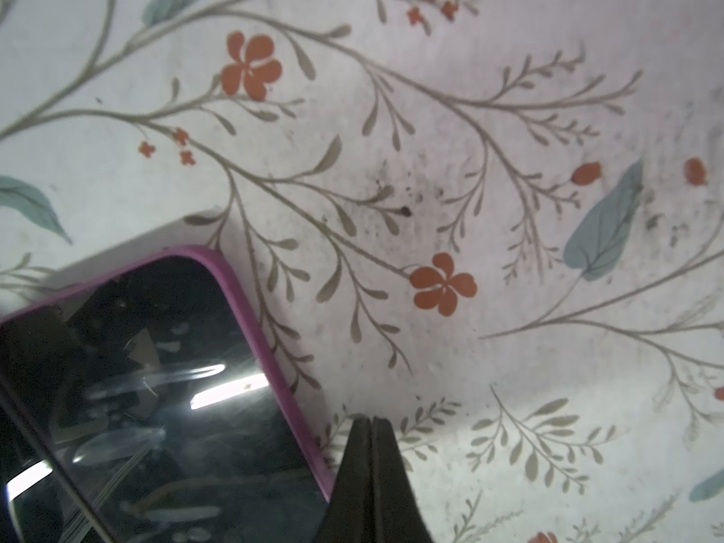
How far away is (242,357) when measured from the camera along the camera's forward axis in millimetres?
85

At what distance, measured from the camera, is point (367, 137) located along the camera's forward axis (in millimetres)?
81

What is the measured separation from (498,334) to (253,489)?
0.089 meters

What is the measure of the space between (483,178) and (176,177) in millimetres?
85

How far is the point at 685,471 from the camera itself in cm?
10.5

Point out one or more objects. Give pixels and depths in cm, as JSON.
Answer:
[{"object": "pink rubbery case", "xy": [255, 339], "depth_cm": 8.7}]

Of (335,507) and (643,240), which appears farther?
(643,240)

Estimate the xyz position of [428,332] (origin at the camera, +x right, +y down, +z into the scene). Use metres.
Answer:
(0.021, 0.018, 0.094)

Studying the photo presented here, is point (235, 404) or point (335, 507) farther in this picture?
point (235, 404)

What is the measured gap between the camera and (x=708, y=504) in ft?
0.356

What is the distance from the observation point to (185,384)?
88 mm

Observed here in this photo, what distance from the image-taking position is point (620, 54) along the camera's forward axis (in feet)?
0.245

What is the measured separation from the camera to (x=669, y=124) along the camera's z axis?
7.8 centimetres

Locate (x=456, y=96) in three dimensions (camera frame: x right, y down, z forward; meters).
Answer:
(0.025, -0.043, 0.078)

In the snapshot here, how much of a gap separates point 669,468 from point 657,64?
124 millimetres

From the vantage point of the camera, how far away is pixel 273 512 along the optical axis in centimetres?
10.0

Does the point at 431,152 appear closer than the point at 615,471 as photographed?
Yes

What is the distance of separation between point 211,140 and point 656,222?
128 mm
